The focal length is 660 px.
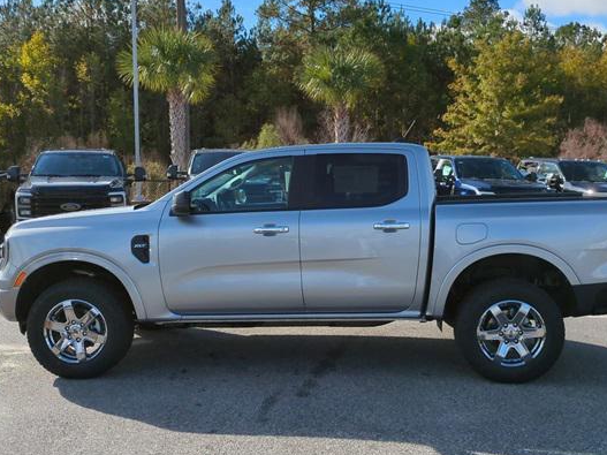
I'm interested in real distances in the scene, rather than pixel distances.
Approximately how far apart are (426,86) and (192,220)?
131 feet

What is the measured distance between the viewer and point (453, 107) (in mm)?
36755

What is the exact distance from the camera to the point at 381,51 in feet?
132

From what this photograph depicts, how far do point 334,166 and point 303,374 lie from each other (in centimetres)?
177

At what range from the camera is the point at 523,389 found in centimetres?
514

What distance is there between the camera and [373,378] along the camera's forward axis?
5484 mm

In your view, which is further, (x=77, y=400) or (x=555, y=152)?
(x=555, y=152)

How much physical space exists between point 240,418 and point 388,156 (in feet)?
7.87

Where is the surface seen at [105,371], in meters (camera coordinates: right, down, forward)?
(-1.63, 1.19, 5.53)

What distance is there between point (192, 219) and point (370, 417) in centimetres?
207

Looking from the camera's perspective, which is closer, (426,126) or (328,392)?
(328,392)

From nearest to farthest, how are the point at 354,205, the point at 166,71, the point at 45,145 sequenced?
1. the point at 354,205
2. the point at 166,71
3. the point at 45,145

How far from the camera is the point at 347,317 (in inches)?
210

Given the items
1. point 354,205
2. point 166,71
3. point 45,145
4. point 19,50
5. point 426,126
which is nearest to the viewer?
point 354,205

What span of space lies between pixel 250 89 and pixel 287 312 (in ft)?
130

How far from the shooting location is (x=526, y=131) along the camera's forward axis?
32.8m

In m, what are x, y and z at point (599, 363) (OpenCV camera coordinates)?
(2.66, 1.22, 5.89)

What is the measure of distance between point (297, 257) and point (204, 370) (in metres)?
1.40

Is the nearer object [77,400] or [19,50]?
[77,400]

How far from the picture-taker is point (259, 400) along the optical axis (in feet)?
16.5

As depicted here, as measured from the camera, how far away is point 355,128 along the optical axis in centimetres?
3260

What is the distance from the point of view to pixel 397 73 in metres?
42.4

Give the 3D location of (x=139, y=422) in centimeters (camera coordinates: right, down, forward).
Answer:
(-114, 135, 466)
